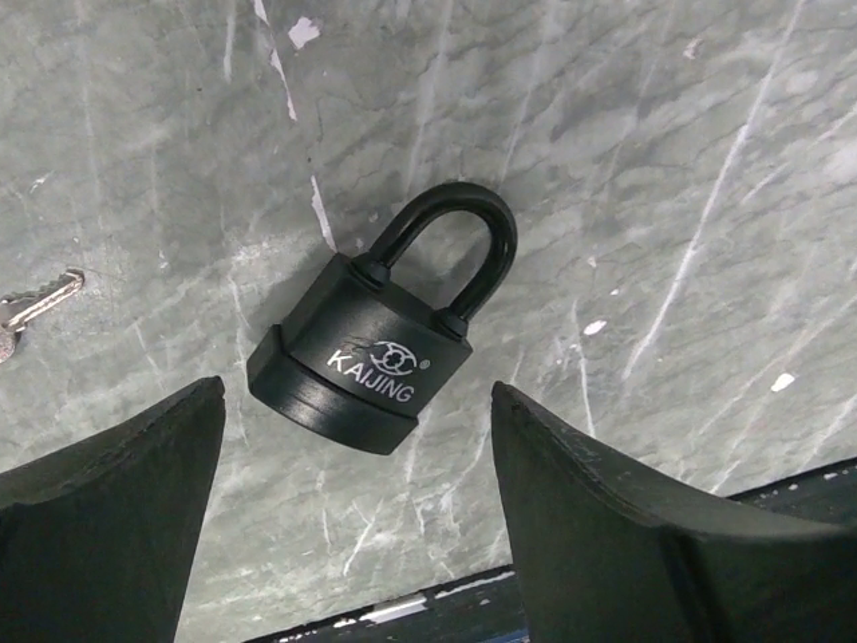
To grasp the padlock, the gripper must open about 0.051 m.
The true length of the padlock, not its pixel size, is 0.088 m.
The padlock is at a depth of 0.168 m.
